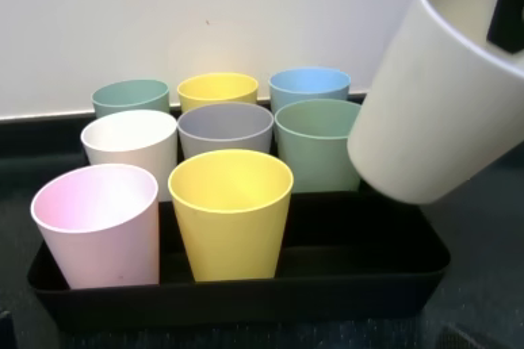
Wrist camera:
Prompt: Looking at the picture, is the green cup near (316, 119) down or up from the pink cup near (94, 211)? Just say which.
(A) down
(B) up
Response: (B)

Prompt: For a robot that picked up the yellow cup near (229, 184), which way would it carry it to reach the pink cup near (94, 211), left or right in the frame?
(A) left
(B) right
Response: (A)

Prompt: which direction does the pink cup near (94, 211) need to be dragged to reach the green cup near (316, 119), right or left?
(A) right
(B) left
Response: (A)

Prompt: Looking at the gripper camera image, is the yellow cup near (229, 184) narrower than 3.9cm?
(A) No
(B) Yes
Response: (A)

